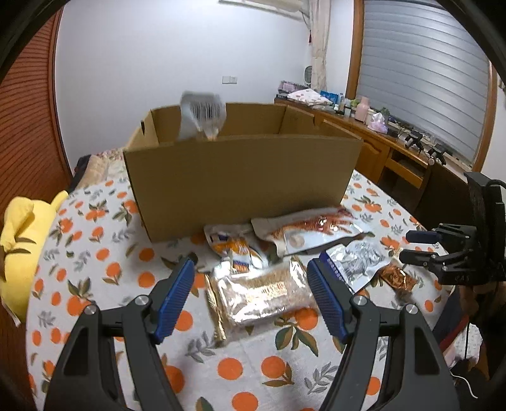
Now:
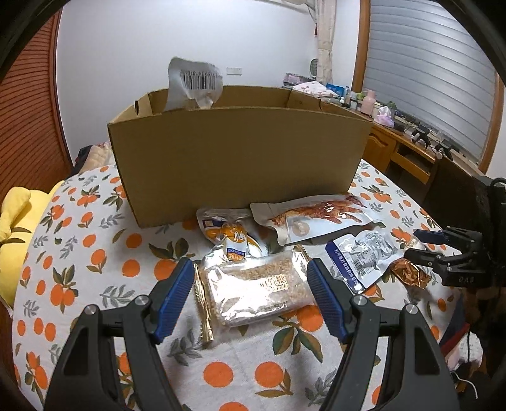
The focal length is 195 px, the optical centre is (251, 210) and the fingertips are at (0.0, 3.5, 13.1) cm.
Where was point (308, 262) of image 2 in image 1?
[305, 269]
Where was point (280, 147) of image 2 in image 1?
[278, 170]
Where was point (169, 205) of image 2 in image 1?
[178, 222]
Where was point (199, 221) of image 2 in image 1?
[206, 236]
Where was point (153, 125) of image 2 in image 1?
[166, 155]
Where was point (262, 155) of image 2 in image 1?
[261, 177]
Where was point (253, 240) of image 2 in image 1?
[255, 253]
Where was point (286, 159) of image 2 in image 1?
[283, 179]
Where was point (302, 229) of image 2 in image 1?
[298, 242]
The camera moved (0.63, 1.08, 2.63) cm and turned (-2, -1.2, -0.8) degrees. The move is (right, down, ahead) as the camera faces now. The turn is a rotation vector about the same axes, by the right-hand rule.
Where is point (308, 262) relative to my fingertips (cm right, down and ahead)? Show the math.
In image 1: (305, 269)
Lens distortion: small
With the camera's turn undone = (305, 269) rotated by (2, 1.2, 0.8) degrees = (308, 263)
Shift in y = 263 - 262 = 1 px, too small to triangulate
Depth ~ 10.8 cm
Right of the camera ~ 3.3 cm
Down from the camera ~ 3.1 cm
Offset = (right, down, depth) - fingertips = (3.3, 3.1, 10.8) - (0.0, 3.5, 13.1) = (3.3, -0.4, -2.3) cm
Between the fingers? maybe
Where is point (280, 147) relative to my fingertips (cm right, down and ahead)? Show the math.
In image 1: (278, 170)
Lens distortion: too large to triangulate
Depth ~ 18.9 cm
Right of the camera ~ 3.0 cm
Down from the camera ~ -6.4 cm
Offset = (right, down, depth) - fingertips = (3.0, -6.4, 18.9) - (0.0, 3.5, 13.1) = (3.0, -9.9, 5.8) cm
Between the fingers? no
